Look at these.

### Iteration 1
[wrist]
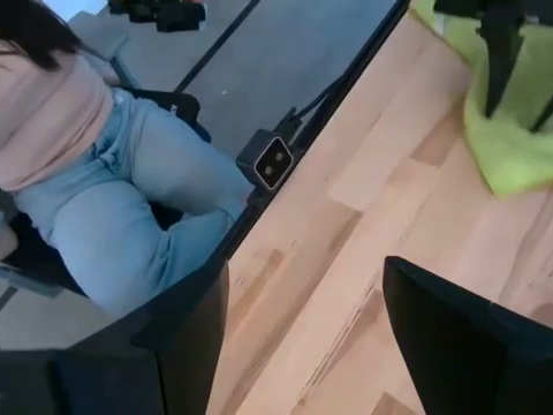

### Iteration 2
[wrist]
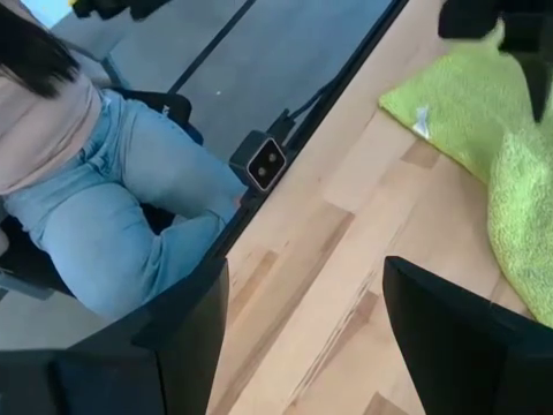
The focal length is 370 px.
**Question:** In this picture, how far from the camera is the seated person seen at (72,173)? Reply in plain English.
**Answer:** The range from the camera to the seated person seen at (72,173) is 27.4 inches.

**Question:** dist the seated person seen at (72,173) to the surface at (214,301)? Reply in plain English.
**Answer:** The surface at (214,301) lies at a distance from the seated person seen at (72,173) of about 28.2 inches.

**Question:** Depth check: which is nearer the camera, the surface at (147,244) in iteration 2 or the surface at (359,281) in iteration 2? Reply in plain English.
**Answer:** Of the surface at (147,244) in iteration 2 and the surface at (359,281) in iteration 2, nearest the camera position is the surface at (359,281) in iteration 2.

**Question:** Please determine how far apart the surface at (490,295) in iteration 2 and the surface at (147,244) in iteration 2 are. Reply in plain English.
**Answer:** The surface at (490,295) in iteration 2 and the surface at (147,244) in iteration 2 sit about 22.0 inches from each other.

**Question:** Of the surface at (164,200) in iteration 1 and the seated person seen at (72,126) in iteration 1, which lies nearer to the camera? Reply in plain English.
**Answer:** Comparing the surface at (164,200) in iteration 1 with the seated person seen at (72,126) in iteration 1, the nearer to the camera is the seated person seen at (72,126) in iteration 1.

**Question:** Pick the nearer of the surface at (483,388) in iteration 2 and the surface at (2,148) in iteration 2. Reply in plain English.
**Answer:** Of the two, the surface at (483,388) in iteration 2 and the surface at (2,148) in iteration 2, the one nearest the camera is the surface at (483,388) in iteration 2.

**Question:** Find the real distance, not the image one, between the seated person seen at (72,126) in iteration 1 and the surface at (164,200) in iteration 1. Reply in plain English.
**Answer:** The 3D distance between the seated person seen at (72,126) in iteration 1 and the surface at (164,200) in iteration 1 comes to 8.5 inches.

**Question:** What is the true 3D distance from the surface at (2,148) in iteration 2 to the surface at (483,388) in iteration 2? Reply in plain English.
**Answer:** A string stretched from the surface at (2,148) in iteration 2 to the surface at (483,388) in iteration 2 would measure 29.3 inches.

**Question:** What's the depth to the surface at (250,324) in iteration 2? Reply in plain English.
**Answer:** The camera depth at the surface at (250,324) in iteration 2 is 13.1 inches.

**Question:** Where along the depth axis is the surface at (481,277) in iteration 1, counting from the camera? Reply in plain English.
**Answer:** From where the picture was taken, the surface at (481,277) in iteration 1 is about 11.3 inches away.

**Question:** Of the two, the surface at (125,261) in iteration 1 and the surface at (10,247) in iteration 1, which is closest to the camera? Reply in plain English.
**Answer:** The surface at (125,261) in iteration 1 and the surface at (10,247) in iteration 1 differ in depth, and the closer of them is the surface at (125,261) in iteration 1.

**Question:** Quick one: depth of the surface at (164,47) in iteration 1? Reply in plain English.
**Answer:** From the lens, the surface at (164,47) in iteration 1 is about 81.8 inches away.

